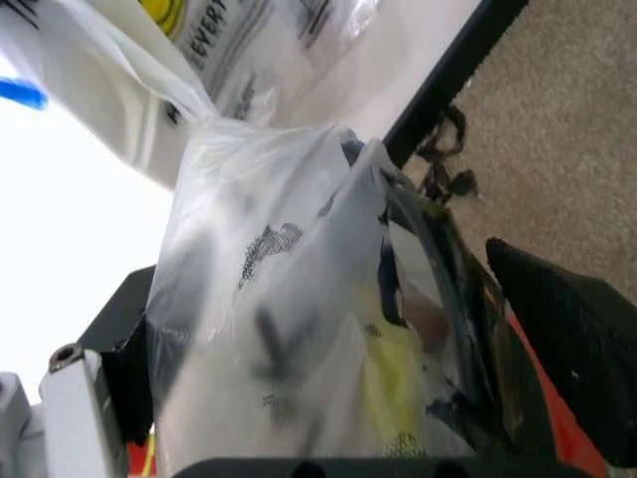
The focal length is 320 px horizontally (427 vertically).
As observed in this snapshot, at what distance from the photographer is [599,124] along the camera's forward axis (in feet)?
0.980

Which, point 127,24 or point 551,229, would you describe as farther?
point 551,229

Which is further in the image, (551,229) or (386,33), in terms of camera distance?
(386,33)

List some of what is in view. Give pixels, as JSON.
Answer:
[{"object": "bag", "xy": [279, 330]}]

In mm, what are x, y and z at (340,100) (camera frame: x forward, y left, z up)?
(405, -32, 133)

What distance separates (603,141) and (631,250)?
0.263 feet

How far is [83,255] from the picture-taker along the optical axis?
1.492 feet

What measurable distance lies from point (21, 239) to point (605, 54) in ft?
2.253

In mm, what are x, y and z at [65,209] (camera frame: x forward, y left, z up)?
(409, 320, 31)

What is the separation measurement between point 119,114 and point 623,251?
0.454 m

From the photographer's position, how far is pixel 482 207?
0.374 m

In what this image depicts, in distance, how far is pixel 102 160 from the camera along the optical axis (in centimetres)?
38.4

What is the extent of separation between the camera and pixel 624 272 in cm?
26.5

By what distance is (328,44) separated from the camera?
0.311m

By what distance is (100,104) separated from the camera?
0.933 feet

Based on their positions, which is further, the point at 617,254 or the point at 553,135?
the point at 553,135

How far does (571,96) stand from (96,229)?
57.6 centimetres

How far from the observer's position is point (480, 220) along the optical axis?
373 mm
